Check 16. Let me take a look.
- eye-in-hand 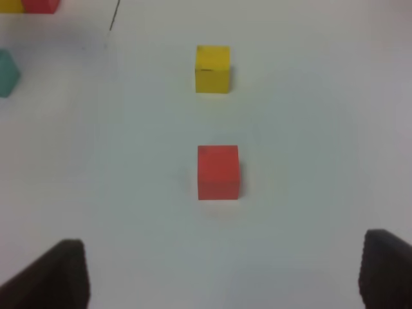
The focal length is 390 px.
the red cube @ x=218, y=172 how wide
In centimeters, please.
around 4.0 cm
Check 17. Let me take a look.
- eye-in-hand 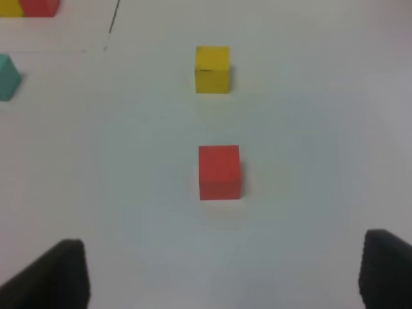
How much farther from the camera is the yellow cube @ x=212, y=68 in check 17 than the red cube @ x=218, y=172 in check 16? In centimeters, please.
8.1 cm
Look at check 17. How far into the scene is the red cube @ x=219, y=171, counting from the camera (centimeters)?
around 36.8 cm
